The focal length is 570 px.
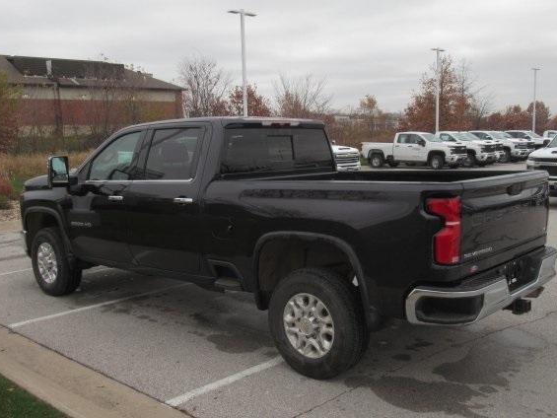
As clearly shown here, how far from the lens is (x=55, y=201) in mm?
6442

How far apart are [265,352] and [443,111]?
43.6 metres

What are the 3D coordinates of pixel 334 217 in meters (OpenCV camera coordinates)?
(0.39, 0.06, 3.95)

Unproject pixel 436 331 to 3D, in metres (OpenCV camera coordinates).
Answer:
(1.44, 1.12, 5.19)

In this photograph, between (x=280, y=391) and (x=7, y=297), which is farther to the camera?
(x=7, y=297)

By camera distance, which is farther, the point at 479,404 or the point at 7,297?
the point at 7,297

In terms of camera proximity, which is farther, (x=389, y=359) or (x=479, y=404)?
(x=389, y=359)

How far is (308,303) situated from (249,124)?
1.77m

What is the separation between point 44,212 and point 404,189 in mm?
4595

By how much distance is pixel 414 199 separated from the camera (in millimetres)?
3578

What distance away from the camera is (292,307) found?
4.27 metres

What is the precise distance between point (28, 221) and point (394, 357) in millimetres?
4767

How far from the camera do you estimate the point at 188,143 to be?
16.9ft

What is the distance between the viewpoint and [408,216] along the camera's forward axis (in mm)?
3602

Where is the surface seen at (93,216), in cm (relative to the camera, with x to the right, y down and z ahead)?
(-192, 8, 598)

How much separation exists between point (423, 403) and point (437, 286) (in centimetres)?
81

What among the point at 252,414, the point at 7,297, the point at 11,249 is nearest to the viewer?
the point at 252,414

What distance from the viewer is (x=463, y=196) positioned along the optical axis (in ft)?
11.7

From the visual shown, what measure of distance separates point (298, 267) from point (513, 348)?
1887 millimetres

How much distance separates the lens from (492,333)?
502 cm

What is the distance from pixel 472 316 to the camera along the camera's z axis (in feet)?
11.7

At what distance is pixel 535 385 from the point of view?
395cm

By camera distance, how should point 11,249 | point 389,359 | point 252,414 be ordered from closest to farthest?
point 252,414 < point 389,359 < point 11,249
